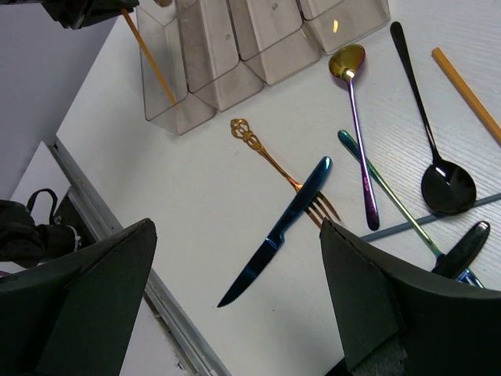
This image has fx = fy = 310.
1. camera to the black knife @ (274, 240) distance pls
In millimetres, please. Digits only.
342
2. If the end effector travels 100 mm straight along where it's pointed, does it stop short of the black spoon handle @ (397, 31)? Write 1 for yes and 0 for no.
1
3. distance from fingertips to the gold fork? In millimetres, please. Digits only.
271
4. Is the black knife @ (274, 240) located on the left relative to the gripper in this image? Write 1 for yes and 0 for no.
0
5. Measure the sideways offset of the black spoon handle @ (397, 31) from the jaws. In millimetres, please. Digits only. Use signs: + is right.
157
